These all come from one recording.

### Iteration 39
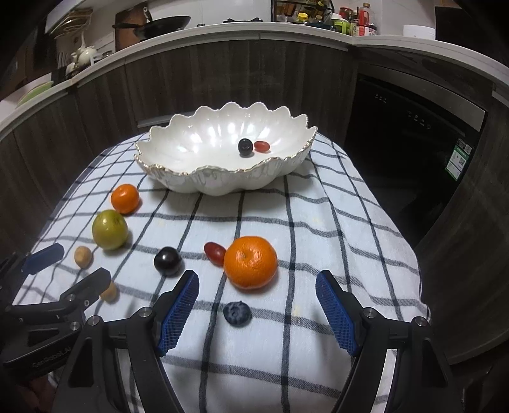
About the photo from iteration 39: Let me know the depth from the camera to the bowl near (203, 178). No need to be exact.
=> ~7 inches.
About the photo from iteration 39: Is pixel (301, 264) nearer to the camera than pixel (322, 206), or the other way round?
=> Pixel (301, 264).

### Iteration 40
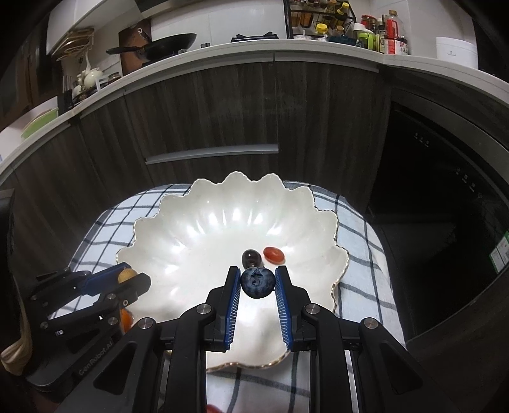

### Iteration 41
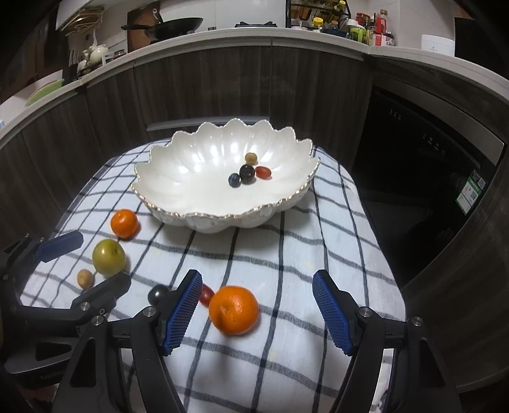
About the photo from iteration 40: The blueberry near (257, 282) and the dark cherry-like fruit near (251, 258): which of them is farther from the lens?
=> The dark cherry-like fruit.
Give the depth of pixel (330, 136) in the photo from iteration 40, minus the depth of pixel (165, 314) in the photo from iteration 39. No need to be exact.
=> 22 inches.

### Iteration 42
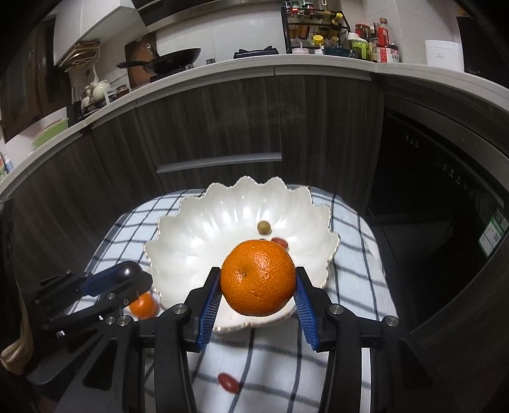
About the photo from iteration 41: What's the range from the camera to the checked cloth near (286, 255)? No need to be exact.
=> ~9 inches.
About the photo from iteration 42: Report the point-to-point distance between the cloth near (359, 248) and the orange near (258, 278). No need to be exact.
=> ~10 inches.
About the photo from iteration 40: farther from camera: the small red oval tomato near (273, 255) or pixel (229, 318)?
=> The small red oval tomato near (273, 255).
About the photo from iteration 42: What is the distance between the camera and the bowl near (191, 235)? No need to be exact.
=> ~14 inches.
